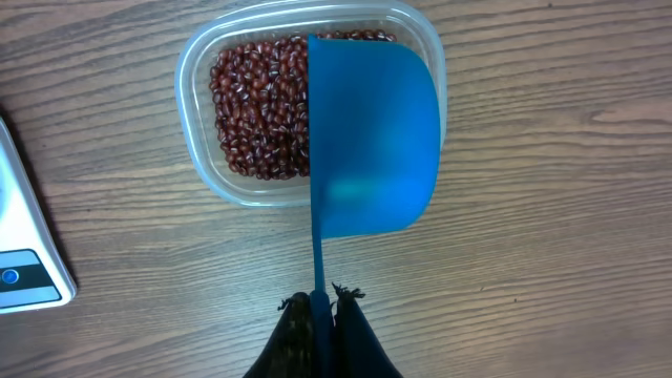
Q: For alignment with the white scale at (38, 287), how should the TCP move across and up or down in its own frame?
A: left by 247mm, down by 122mm
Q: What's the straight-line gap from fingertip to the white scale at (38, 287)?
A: about 313mm
